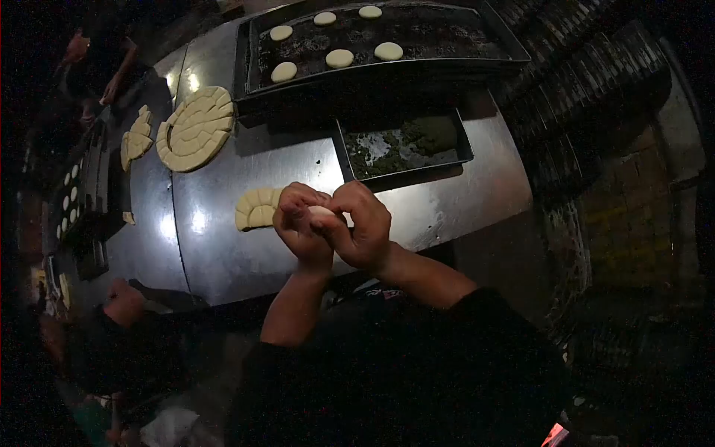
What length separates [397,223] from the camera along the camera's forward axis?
62.7 cm

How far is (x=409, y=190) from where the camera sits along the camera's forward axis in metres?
0.646

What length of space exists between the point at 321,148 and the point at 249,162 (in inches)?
8.60

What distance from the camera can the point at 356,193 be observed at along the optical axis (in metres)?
0.239

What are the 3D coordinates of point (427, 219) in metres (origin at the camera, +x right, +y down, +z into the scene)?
(0.182, -0.009, 0.647)

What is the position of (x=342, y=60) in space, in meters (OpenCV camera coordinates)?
(-0.054, -0.400, 0.460)

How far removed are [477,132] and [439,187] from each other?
270 mm

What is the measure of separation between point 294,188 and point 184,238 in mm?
596

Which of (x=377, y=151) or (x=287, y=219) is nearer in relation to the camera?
(x=287, y=219)

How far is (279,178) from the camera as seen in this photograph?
0.603m

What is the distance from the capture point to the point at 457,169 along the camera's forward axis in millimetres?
671

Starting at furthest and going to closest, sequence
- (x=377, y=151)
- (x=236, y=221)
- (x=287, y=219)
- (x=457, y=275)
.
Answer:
(x=377, y=151)
(x=236, y=221)
(x=457, y=275)
(x=287, y=219)

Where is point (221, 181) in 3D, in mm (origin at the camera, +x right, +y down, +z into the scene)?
(-428, -123, 581)

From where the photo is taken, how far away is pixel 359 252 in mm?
255

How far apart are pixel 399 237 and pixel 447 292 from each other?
27.4 cm

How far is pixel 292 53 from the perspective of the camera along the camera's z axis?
0.487 metres

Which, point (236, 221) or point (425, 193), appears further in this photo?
point (425, 193)

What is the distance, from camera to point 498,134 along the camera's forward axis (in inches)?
27.31

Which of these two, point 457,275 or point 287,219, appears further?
point 457,275

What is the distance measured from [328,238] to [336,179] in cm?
40.2

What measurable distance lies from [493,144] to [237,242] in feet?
2.913

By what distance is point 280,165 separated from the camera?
0.606 metres

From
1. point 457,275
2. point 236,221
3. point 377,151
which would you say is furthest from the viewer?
point 377,151
